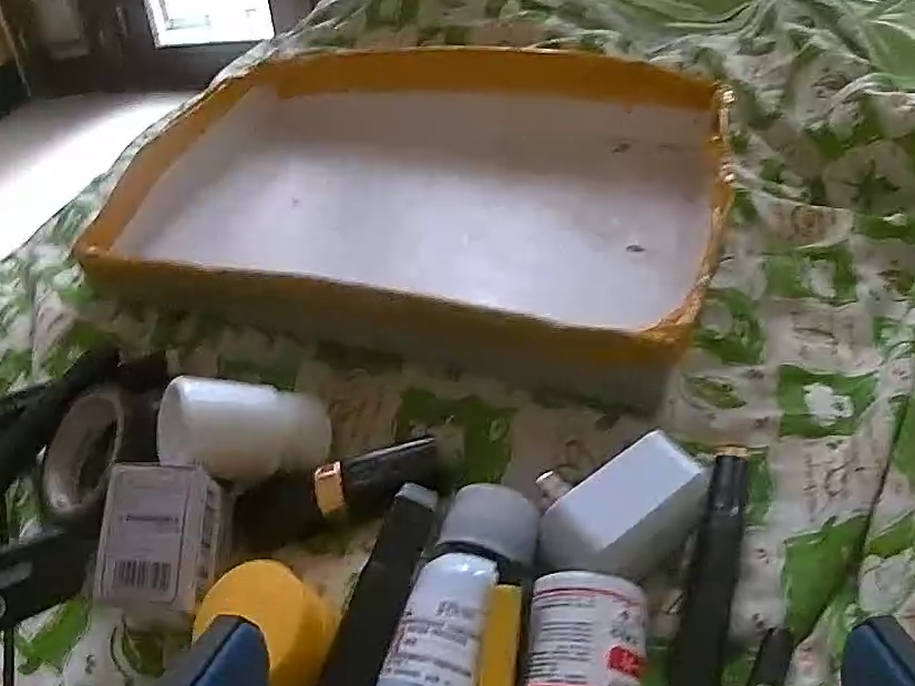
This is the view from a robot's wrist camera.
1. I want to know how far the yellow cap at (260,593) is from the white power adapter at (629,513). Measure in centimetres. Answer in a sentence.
The direct distance between the yellow cap at (260,593) and the white power adapter at (629,513) works out to 10.7 centimetres.
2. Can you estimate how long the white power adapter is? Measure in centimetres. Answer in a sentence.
The physical length of the white power adapter comes to roughly 5.1 centimetres.
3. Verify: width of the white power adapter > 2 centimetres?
yep
